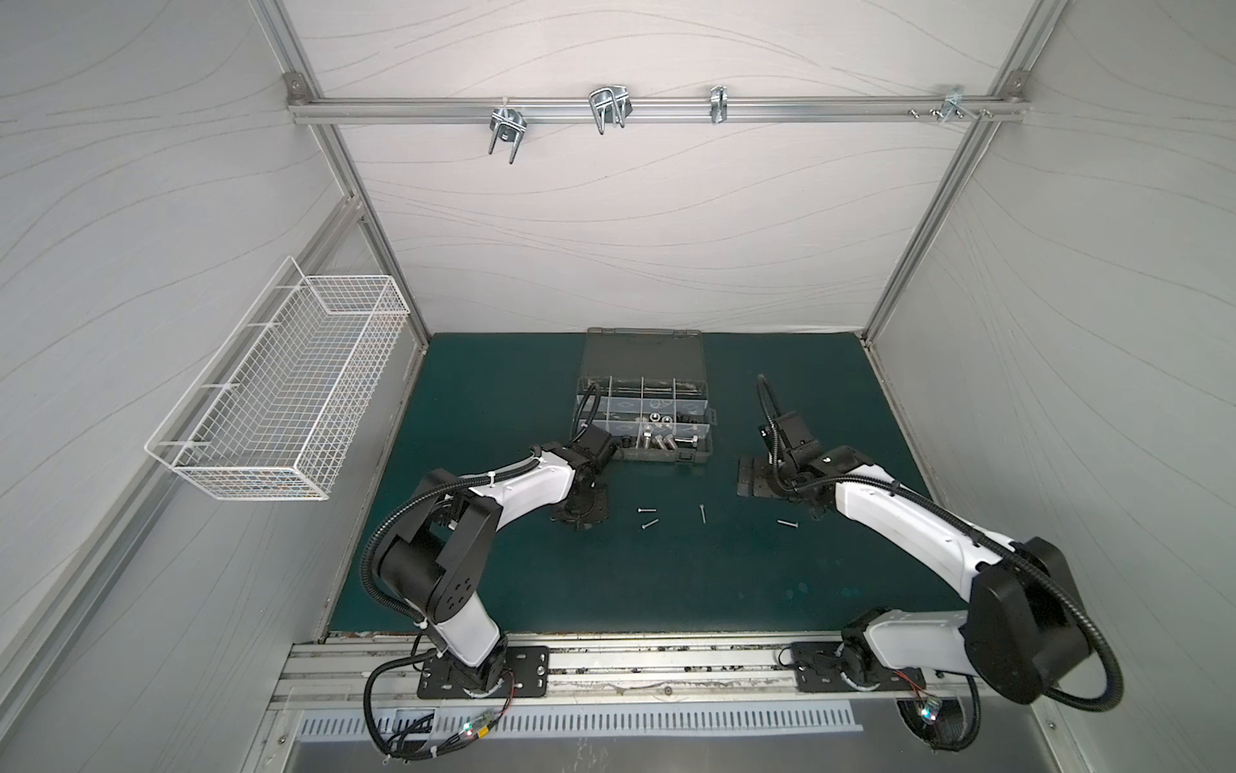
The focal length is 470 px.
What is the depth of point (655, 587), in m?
0.84
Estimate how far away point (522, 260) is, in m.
1.09
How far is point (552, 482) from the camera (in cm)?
61.5
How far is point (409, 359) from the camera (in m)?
1.23
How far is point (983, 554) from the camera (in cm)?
45.5
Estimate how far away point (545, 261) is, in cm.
109.3
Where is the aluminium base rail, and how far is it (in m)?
(747, 674), 0.758 m
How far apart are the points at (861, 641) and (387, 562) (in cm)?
62.7
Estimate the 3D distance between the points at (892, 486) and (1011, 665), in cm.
18.5
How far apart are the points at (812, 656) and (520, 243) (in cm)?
98.3
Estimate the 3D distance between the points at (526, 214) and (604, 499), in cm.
61.9
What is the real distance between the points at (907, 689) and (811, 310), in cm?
83.6
